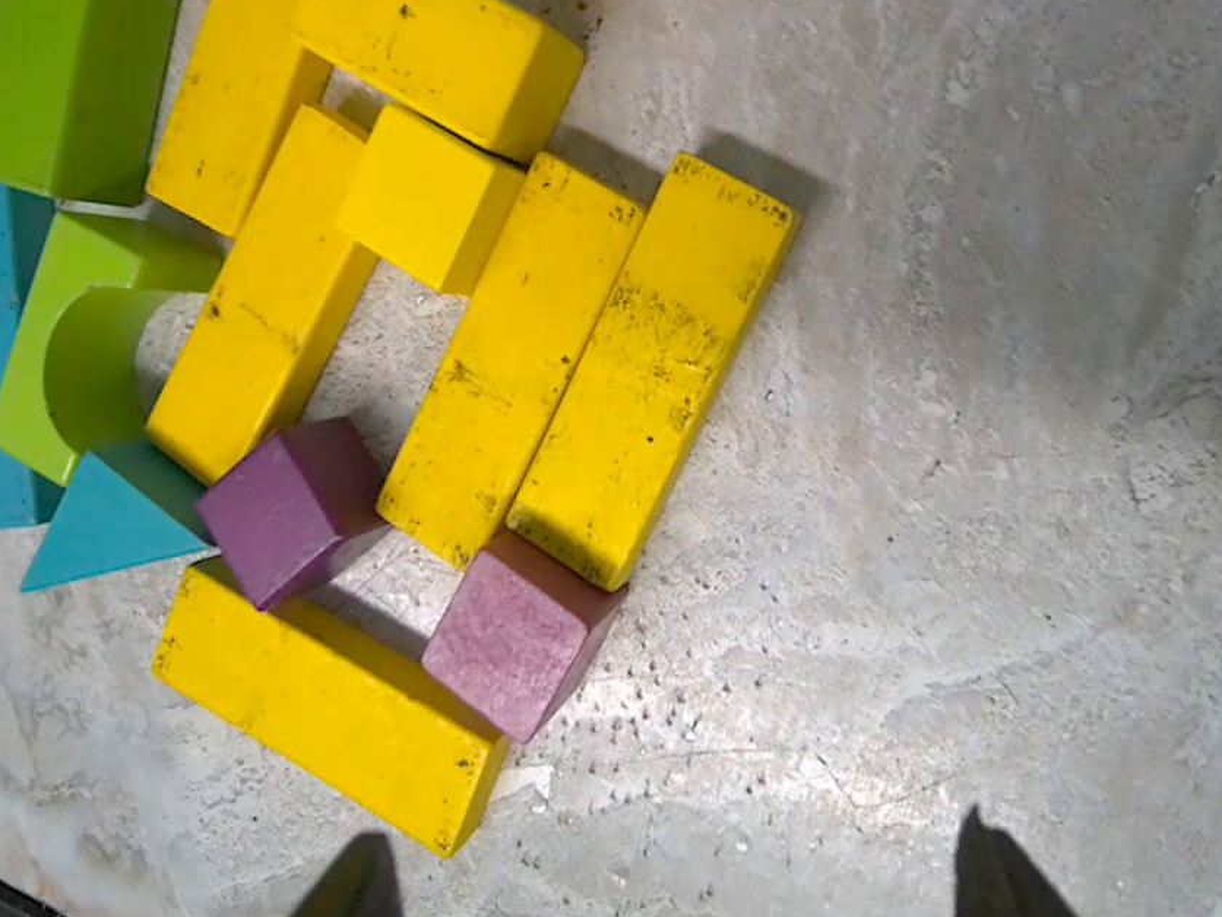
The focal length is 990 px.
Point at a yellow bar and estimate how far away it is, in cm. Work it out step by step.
Position in the image: (683, 302)
Edge pixels: (559, 557), (741, 183)
Span in the image = √((741 - 559)² + (557 - 183)²) = 416 px
True span ≈ 9.0 cm
Depth = focal length · true span / span in the image = 990 · 9.0 / 416 = 21.4 cm
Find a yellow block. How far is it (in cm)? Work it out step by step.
Position in the image: (342, 704)
Edge pixels: (177, 600), (489, 798)
Span in the image = √((489 - 177)² + (798 - 600)²) = 370 px
True span ≈ 9.2 cm
Depth = focal length · true span / span in the image = 990 · 9.2 / 370 = 24.6 cm
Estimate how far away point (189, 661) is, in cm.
25.0
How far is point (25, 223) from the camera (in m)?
0.268
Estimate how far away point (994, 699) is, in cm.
22.2
